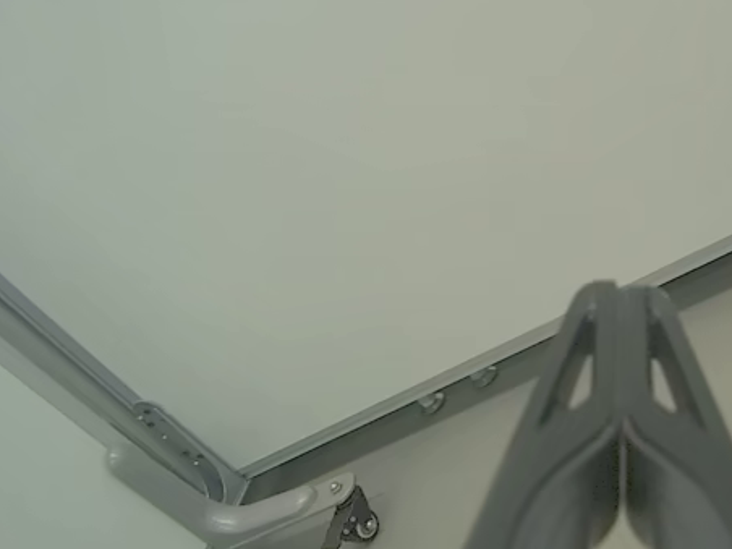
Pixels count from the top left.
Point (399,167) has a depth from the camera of 34 in.
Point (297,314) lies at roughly 40 in from the camera.
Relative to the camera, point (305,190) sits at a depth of 36 in.
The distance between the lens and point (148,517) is 40 in.
